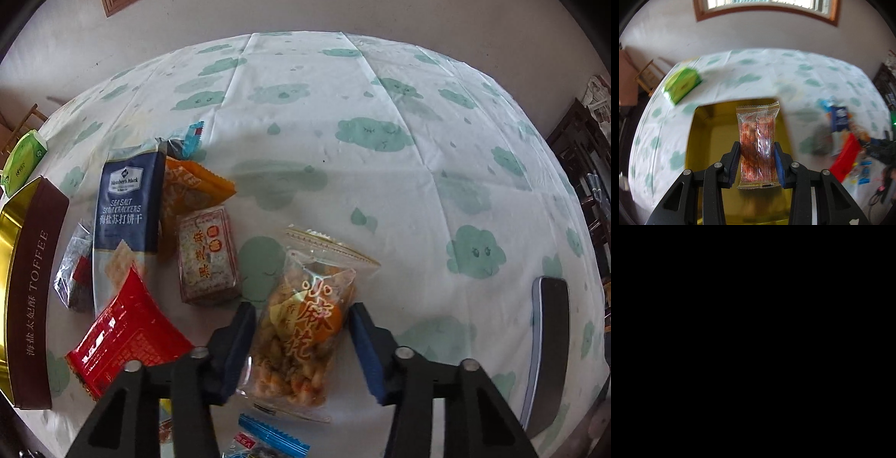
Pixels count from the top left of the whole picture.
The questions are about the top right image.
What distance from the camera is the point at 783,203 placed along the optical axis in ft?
0.468

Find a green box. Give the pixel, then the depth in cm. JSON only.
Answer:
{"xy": [683, 85], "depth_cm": 26.2}

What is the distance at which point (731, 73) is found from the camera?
33.4 cm

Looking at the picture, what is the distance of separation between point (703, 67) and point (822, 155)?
503mm

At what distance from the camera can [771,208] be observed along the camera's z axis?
0.453 feet

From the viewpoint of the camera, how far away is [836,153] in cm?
17.1

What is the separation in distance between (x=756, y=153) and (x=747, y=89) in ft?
0.689

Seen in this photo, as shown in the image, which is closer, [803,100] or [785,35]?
[803,100]

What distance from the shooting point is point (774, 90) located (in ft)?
0.925

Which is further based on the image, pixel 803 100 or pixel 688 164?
pixel 803 100

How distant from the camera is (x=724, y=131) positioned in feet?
0.725

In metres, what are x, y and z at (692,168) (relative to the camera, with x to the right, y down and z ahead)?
(-0.116, 0.091, 0.151)

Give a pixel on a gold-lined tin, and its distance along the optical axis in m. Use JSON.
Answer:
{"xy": [702, 138], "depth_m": 0.208}

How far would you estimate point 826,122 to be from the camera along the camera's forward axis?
22.5 centimetres

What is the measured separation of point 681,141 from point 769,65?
1.224 feet

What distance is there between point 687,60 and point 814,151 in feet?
2.354

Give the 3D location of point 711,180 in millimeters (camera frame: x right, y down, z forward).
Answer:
(-31, 42, 57)

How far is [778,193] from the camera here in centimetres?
15.4

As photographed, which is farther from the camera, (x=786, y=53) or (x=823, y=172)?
(x=786, y=53)
